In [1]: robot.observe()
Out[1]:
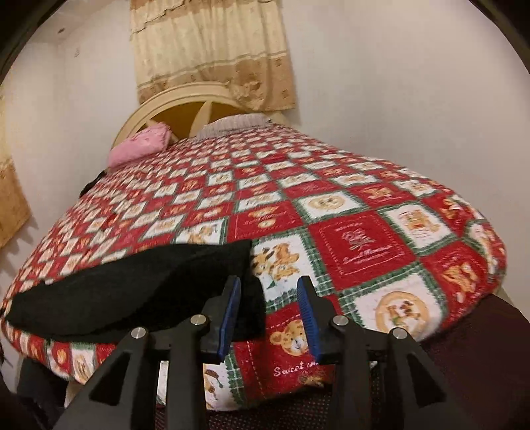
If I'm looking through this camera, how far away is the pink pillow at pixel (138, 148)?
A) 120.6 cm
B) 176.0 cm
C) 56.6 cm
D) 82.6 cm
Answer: A
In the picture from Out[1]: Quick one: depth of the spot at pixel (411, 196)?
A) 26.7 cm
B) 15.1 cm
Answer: A
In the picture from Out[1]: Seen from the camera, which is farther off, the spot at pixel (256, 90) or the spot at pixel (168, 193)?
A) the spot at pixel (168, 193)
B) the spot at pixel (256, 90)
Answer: B
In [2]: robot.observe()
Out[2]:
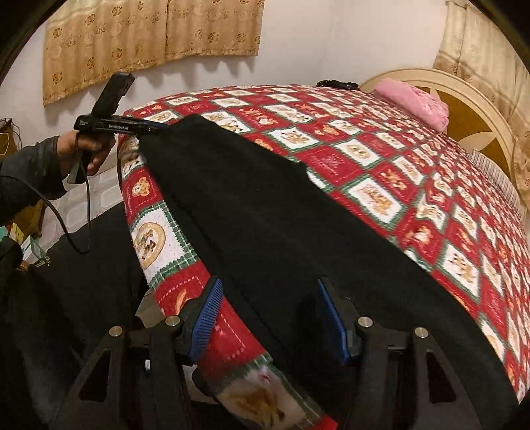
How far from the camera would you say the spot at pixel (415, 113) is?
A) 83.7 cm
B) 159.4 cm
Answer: A
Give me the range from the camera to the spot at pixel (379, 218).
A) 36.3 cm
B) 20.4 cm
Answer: B
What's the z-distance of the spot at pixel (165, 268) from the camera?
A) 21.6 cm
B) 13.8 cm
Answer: B
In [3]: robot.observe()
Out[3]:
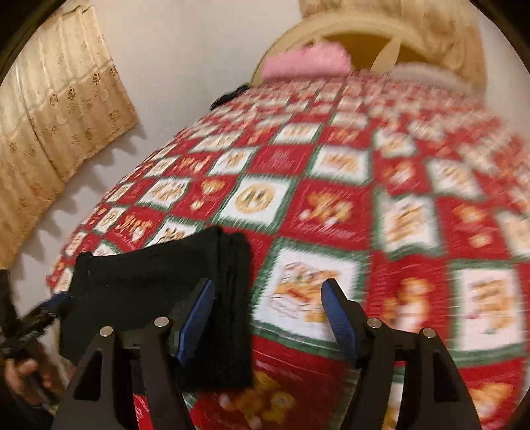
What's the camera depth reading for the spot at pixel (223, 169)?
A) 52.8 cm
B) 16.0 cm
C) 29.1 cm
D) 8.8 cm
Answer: C
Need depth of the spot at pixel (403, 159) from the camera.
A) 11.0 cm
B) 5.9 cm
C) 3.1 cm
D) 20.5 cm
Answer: D
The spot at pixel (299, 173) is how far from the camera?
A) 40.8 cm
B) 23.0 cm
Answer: B
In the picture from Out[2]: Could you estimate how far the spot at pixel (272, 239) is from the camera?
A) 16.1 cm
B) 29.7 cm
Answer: A
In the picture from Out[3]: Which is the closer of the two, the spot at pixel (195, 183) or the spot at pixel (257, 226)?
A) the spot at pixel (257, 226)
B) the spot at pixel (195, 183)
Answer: A
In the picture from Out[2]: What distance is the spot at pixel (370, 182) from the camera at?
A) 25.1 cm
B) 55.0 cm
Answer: A
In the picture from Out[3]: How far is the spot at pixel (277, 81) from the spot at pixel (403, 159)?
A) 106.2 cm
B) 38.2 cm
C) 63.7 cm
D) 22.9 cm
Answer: A
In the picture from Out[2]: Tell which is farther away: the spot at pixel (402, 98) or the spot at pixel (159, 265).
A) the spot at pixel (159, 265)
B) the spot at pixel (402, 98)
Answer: B
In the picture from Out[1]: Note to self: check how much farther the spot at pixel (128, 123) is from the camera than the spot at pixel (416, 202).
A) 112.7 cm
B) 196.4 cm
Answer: A
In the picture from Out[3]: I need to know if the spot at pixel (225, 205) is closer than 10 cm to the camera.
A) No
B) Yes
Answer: A
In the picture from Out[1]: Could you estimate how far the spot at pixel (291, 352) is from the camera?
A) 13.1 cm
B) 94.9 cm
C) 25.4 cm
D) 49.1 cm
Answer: A
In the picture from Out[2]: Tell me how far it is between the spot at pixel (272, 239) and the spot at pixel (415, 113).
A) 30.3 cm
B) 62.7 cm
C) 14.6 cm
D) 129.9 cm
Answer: D
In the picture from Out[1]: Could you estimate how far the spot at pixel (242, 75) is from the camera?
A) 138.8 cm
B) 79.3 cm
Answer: A
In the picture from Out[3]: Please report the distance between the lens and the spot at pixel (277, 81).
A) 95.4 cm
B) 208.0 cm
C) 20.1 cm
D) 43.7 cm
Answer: A
